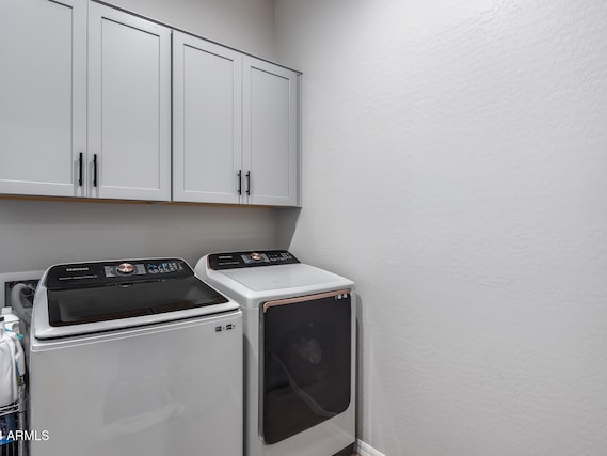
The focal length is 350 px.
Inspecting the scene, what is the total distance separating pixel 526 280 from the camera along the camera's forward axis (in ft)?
4.26

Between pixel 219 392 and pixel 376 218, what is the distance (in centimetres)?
111

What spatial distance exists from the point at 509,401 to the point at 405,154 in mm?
1148

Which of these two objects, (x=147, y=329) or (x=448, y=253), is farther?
(x=448, y=253)

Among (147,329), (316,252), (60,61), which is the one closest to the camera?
(147,329)

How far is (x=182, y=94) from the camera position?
5.99ft

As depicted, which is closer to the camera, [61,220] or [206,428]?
[206,428]

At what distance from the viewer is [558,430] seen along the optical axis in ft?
4.01

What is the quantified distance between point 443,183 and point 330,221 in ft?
2.49

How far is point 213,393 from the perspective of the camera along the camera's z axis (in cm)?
141

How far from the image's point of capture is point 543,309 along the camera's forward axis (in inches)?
49.5

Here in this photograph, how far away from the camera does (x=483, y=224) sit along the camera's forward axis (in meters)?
1.42

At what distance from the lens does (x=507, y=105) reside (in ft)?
4.40

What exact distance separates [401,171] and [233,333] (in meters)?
1.10

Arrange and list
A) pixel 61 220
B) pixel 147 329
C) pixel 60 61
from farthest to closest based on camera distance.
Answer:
pixel 61 220 > pixel 60 61 > pixel 147 329

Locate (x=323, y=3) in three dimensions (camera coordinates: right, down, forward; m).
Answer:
(0.13, -1.38, 2.14)

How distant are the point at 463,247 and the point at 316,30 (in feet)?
5.32

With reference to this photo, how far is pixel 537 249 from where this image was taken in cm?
127

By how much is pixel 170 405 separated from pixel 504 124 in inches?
65.8

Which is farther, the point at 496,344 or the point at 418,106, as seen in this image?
the point at 418,106

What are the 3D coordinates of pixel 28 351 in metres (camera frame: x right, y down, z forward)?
(-0.93, 0.42, 1.22)

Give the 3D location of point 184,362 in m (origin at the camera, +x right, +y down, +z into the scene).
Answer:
(-0.45, 0.51, 1.34)

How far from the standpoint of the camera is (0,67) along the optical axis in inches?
54.7
